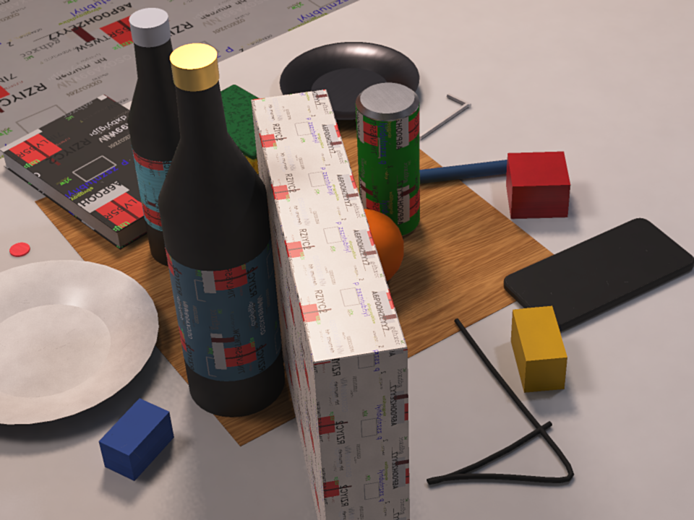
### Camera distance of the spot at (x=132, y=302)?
1116 millimeters.

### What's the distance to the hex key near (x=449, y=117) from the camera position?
1317 millimeters.

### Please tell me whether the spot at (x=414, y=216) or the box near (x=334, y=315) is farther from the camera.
The spot at (x=414, y=216).

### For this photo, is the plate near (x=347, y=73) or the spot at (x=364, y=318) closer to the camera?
The spot at (x=364, y=318).

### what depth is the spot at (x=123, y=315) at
1110 millimeters.

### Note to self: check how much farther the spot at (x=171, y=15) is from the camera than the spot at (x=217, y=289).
1898 millimeters.

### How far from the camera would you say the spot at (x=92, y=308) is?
1126 millimeters.

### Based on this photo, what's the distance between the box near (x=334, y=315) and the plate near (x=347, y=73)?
617 millimeters.

